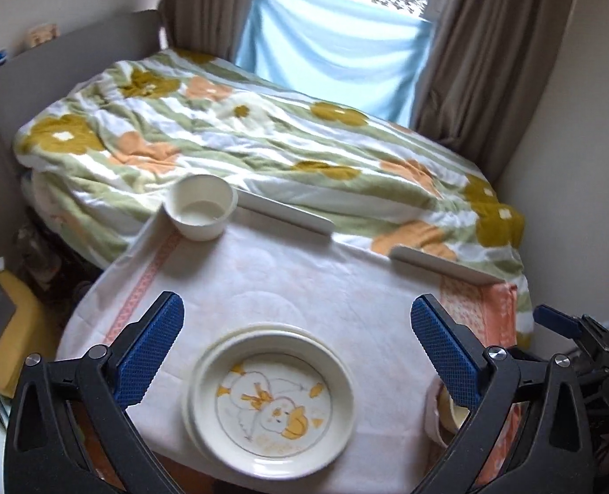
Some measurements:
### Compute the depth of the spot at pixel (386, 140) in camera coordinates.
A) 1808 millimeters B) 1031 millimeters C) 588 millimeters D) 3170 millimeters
B)

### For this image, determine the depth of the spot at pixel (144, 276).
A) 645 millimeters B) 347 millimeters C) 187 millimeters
B)

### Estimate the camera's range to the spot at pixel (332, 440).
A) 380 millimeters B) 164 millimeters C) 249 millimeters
C)

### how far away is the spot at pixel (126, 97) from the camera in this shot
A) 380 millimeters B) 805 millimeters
B)

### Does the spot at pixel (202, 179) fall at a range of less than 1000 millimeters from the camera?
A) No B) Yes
B)

